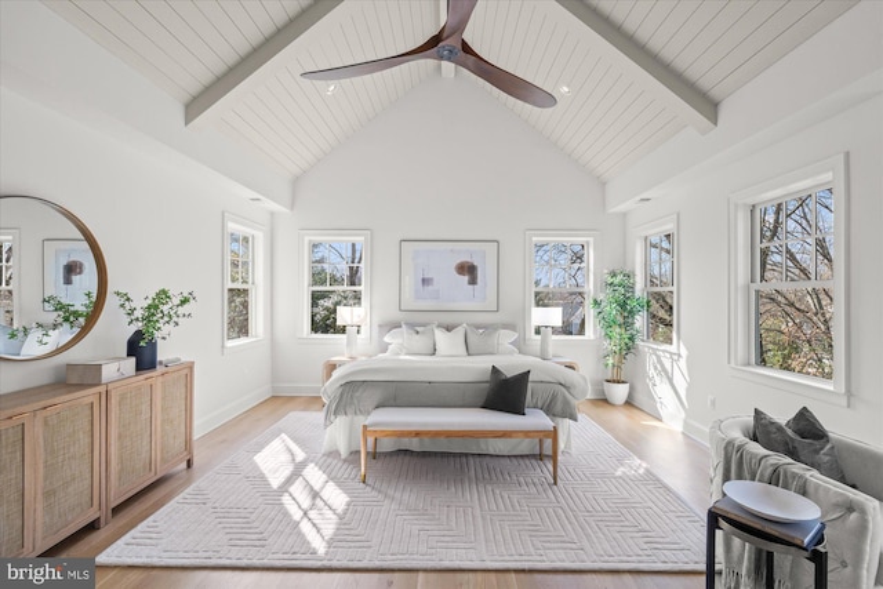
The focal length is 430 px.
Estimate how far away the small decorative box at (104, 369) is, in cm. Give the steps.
Edges: (65, 375), (136, 367)
Real size ≈ 41.6 cm
Size in the image = √((136 - 65)² + (375 - 367)²) = 71 px
Distance from the camera = focal length · real size / size in the image = 430 · 41.6 / 71 = 251.9 cm
